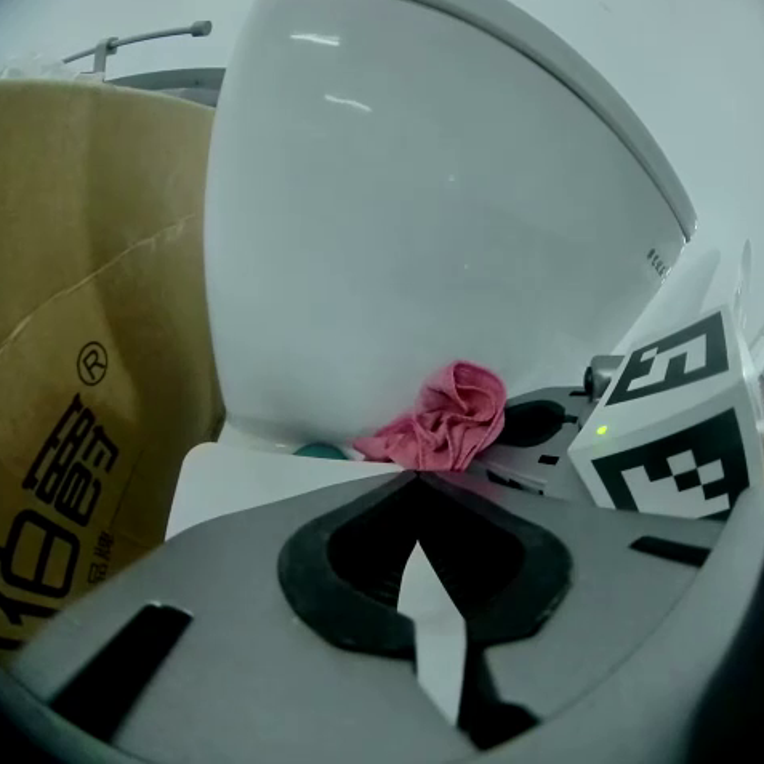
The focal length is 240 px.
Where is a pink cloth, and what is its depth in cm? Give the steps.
Pixel: (457, 418)
Endpoints: (400, 463), (498, 379)
Size in the image = √((498 − 400)² + (463 − 379)²) = 129 px
True size ≈ 9.4 cm
Distance = focal length × true size ÷ size in the image = 240 × 9.4 ÷ 129 = 17.5 cm
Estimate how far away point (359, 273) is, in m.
0.124
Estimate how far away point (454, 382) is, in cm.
16.7
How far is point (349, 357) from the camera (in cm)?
15.8
